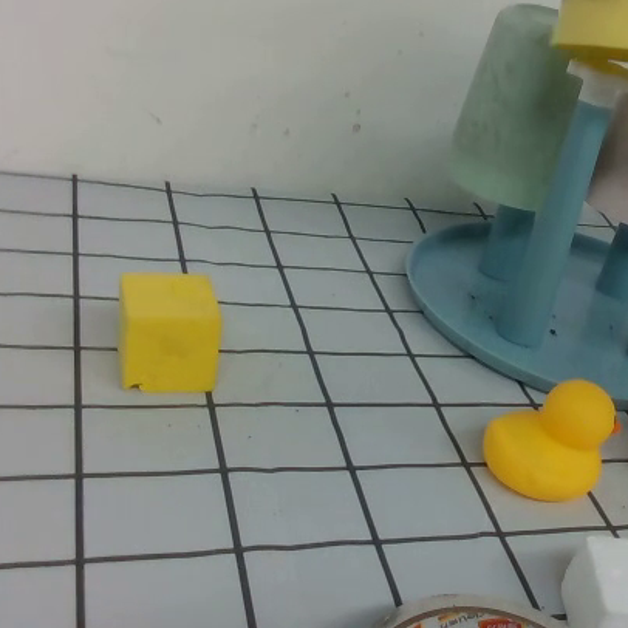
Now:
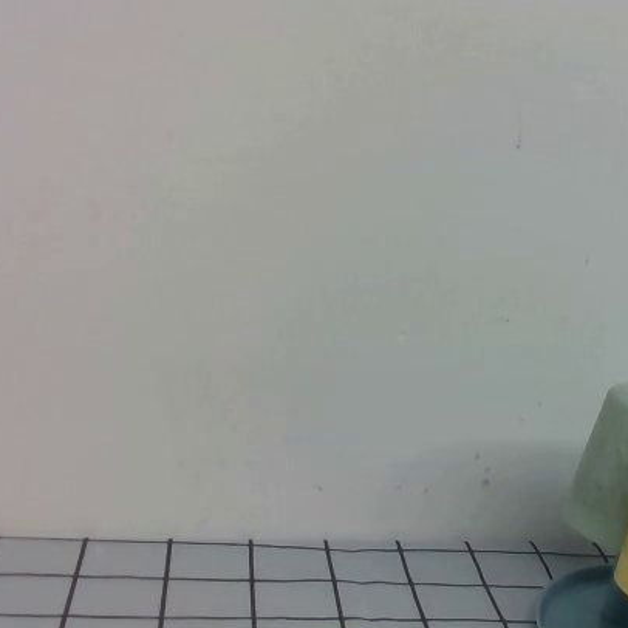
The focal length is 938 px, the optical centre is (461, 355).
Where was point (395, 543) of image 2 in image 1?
[250, 190]
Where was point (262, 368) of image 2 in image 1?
out of view
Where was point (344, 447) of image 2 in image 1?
[183, 69]
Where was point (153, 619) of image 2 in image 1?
out of view
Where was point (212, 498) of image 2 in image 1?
[22, 122]
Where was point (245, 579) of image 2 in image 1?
[66, 214]
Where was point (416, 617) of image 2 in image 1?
[271, 264]
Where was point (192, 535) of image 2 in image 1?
[2, 166]
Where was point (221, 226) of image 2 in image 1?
out of view
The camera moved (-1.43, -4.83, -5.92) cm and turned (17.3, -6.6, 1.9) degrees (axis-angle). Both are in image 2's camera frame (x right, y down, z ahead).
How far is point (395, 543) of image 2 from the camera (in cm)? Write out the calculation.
In image 1: (250, 190)
Lens distortion: small
Without the rotation = (250, 190) rotated by (-17.3, 6.6, -1.9) degrees = (362, 481)
Shift in y = 481 - 543 = -62 px
Pixels from centre = 481 - 355 = 126 px
Depth = (focal length · move down - pixels from centre · move ahead) / shift = (938 · (-4.83) - 126 · (-5.92)) / (-62) = (-4530.54 - (-745.92)) / (-62) = -3784.62 / (-62) = 61.0 cm
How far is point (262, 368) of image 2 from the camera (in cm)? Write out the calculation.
In image 1: out of view, so can't triangulate
Depth by eye ≈ 56.5 cm
